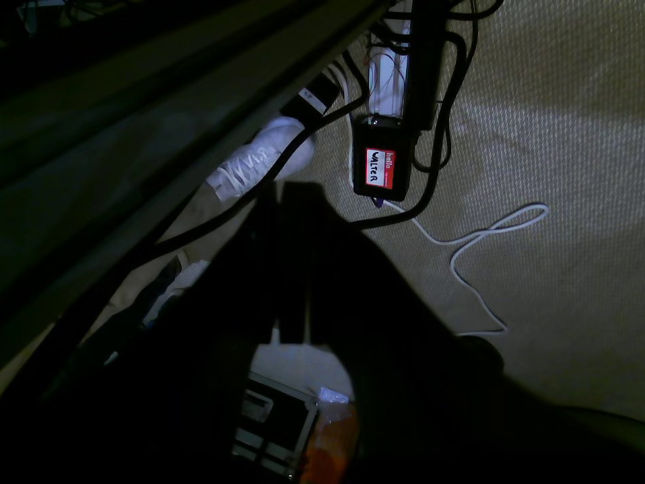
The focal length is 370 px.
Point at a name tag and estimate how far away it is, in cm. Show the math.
Position in the image: (380, 167)
Edge pixels: (376, 186), (381, 149)
Apparent span = √((381 - 376)² + (186 - 149)²) = 37 px
True span ≈ 6.5 cm
Distance from the camera = focal length × true span / apparent span = 370 × 6.5 / 37 = 65.0 cm
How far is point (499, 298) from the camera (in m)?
0.861
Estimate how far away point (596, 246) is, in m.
0.688
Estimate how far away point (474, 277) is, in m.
0.849
